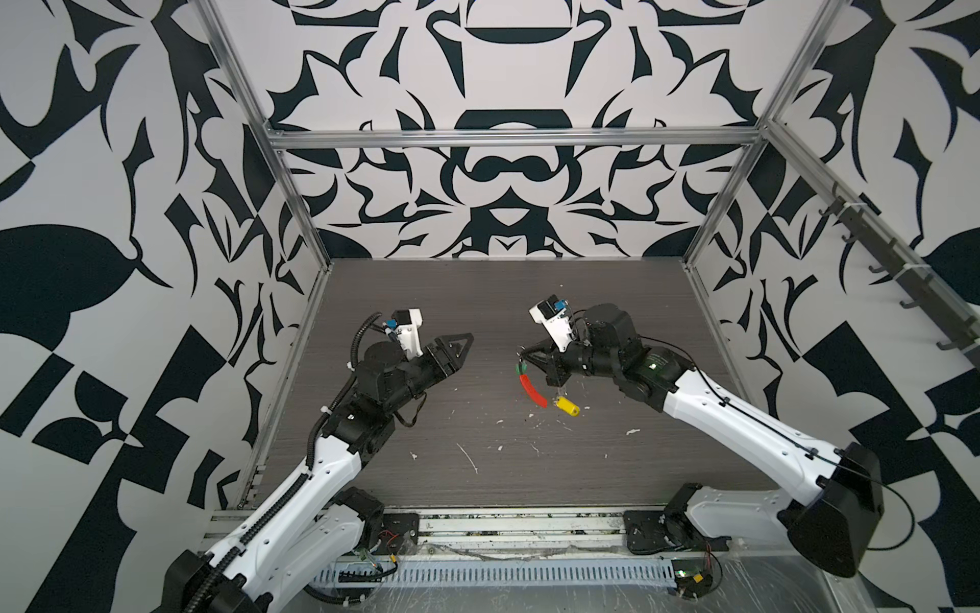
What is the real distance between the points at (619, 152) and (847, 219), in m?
0.499
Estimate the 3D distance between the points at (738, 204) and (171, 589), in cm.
131.9
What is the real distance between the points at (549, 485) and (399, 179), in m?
0.846
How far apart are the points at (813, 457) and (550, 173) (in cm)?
83.4
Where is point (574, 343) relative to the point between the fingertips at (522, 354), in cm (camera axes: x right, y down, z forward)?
8.2, -3.0, -8.0
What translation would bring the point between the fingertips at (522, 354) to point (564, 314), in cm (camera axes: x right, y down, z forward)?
6.5, -7.8, -8.0
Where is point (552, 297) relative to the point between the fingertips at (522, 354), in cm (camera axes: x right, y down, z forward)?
4.3, -10.8, -8.7
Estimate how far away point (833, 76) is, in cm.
76.6
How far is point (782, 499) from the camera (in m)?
0.504
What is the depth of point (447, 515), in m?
0.784
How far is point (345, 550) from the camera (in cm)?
60.7
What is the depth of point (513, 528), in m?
0.763
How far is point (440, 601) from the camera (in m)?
0.685
